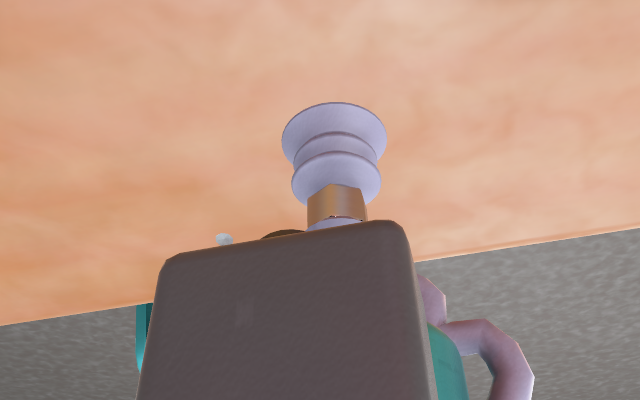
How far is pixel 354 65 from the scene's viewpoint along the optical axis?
0.221m

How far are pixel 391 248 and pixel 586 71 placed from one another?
7.74 inches

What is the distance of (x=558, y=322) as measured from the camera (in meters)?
2.434

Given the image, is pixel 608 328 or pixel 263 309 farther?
pixel 608 328

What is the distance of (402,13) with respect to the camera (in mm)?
203

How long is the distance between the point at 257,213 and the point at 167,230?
5.1 cm

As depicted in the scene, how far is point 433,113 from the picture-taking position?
0.241 meters

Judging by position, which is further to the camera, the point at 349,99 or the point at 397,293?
the point at 349,99

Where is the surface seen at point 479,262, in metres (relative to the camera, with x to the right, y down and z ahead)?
(0.576, 0.226, 2.053)

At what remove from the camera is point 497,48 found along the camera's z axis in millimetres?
216

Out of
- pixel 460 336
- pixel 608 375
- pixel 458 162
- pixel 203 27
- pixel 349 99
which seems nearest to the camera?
pixel 460 336

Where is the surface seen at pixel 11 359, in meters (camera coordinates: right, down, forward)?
(-1.420, 0.734, 2.616)

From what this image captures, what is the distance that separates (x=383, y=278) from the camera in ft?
0.202

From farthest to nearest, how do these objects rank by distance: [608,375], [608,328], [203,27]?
[608,375] → [608,328] → [203,27]

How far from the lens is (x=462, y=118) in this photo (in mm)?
243

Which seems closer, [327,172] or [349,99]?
[327,172]

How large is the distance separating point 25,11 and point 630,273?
92.01 inches

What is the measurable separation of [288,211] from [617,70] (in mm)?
160

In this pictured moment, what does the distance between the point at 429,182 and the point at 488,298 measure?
2.116 metres

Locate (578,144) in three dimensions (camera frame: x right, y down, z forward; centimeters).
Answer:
(11.7, -2.5, 25.7)

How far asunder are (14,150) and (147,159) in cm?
5.8

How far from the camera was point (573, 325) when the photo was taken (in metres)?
2.459

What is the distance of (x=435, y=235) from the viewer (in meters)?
0.310
